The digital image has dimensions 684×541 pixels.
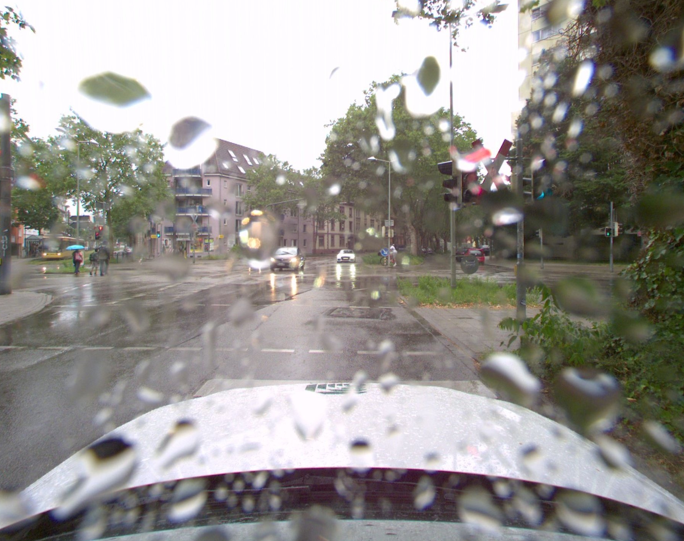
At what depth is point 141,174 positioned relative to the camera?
35.4m

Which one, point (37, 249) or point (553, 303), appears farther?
point (37, 249)

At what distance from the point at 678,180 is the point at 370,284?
2093 cm

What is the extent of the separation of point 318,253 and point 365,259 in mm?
35853

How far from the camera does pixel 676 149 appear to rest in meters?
25.4

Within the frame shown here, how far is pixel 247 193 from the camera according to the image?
169ft

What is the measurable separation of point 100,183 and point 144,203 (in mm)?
10657

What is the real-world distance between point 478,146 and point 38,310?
1089 centimetres

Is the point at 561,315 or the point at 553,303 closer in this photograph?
the point at 561,315

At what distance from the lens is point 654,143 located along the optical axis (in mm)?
27734

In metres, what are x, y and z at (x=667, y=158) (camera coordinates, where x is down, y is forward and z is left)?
(-7.95, 26.69, -23.26)

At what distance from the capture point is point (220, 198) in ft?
172

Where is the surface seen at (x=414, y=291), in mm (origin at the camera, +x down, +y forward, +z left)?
(598, 10938, -2100)

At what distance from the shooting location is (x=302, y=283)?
14.0 meters

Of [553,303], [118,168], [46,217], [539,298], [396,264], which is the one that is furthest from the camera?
[46,217]

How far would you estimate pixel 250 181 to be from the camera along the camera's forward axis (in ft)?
175

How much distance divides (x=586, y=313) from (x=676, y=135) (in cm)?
2946

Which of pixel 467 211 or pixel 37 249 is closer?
pixel 467 211

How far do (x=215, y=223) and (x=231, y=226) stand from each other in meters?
2.60

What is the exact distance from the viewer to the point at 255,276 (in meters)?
30.0

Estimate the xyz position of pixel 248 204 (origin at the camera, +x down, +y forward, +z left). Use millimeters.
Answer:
(-9326, 51373, 13401)

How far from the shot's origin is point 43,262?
4079 centimetres

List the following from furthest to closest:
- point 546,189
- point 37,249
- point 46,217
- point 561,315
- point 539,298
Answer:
point 46,217 → point 37,249 → point 539,298 → point 561,315 → point 546,189
